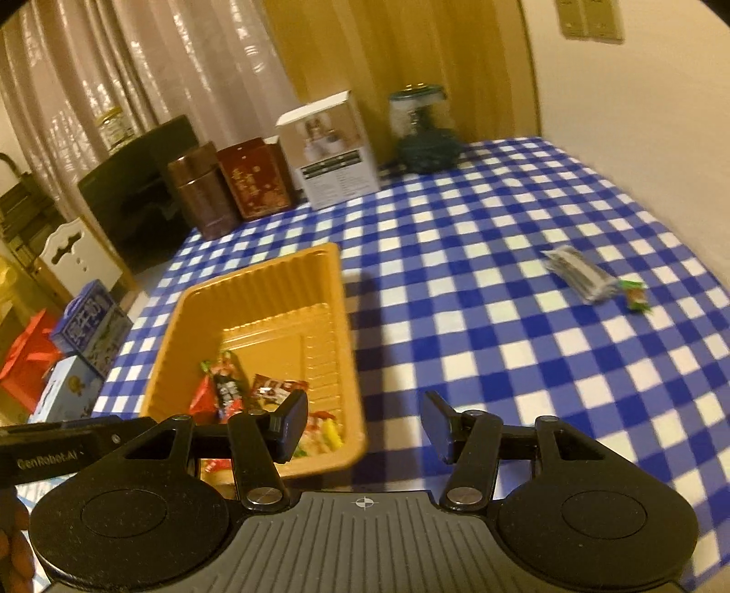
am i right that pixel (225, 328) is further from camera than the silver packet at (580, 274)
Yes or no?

yes

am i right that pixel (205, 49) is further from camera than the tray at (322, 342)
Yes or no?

yes

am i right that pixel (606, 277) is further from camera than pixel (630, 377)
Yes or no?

yes

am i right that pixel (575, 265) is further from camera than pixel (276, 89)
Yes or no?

no

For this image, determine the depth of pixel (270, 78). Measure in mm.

1174 mm

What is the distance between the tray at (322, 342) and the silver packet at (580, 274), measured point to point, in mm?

282 mm

